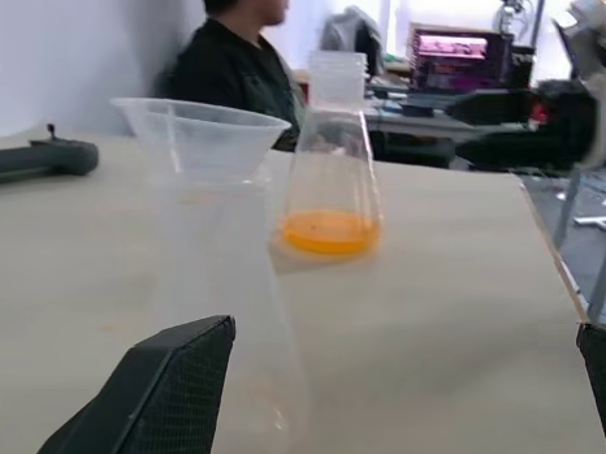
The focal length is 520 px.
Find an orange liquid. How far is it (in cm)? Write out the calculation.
Position in the image: (329, 232)
Edges: (282, 232), (379, 232)
Size in pixels = 379 - 282 = 97 px
Real size ≈ 8.6 cm
Depth = focal length * real size / size in pixels = 520 * 8.6 / 97 = 46.1 cm
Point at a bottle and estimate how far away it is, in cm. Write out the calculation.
Position in the image: (327, 165)
Edges: (326, 254), (363, 54)
Size in pixels = sqrt((363 - 326)^2 + (254 - 54)^2) = 203 px
Real size ≈ 16.5 cm
Depth = focal length * real size / size in pixels = 520 * 16.5 / 203 = 42.3 cm
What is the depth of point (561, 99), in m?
0.353
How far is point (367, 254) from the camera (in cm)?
45.5
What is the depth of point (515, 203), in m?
0.667
